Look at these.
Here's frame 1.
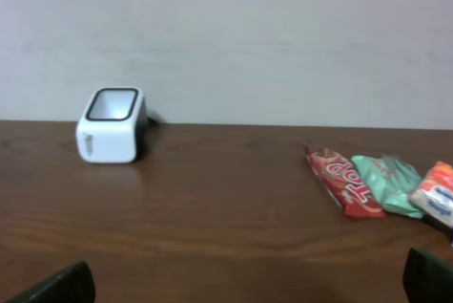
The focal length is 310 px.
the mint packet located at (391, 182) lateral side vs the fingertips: right
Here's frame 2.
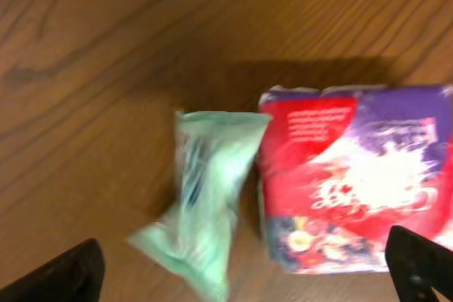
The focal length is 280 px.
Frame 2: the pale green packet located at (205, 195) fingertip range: 88 mm
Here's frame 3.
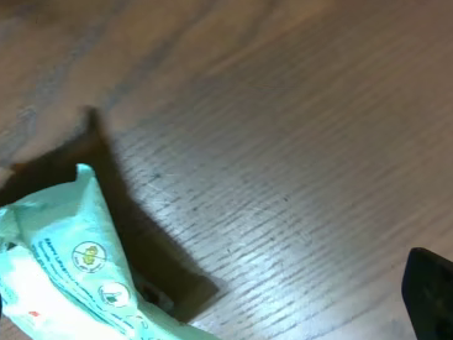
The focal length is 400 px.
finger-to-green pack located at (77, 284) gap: 78 mm
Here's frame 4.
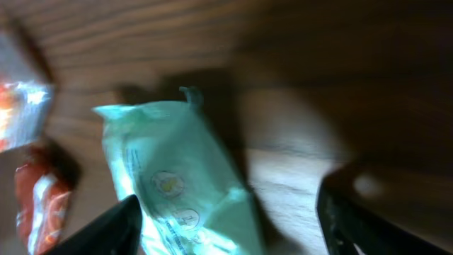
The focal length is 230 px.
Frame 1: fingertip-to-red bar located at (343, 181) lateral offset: 134 mm right
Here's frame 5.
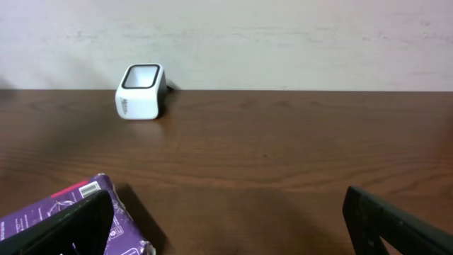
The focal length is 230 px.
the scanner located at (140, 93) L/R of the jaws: left
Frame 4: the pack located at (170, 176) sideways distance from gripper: 23 mm left
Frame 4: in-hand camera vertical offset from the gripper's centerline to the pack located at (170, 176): 10 mm up
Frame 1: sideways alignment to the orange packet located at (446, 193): 222 mm right
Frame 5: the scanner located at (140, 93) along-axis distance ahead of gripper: 371 mm
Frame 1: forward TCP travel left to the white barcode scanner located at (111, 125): 370 mm
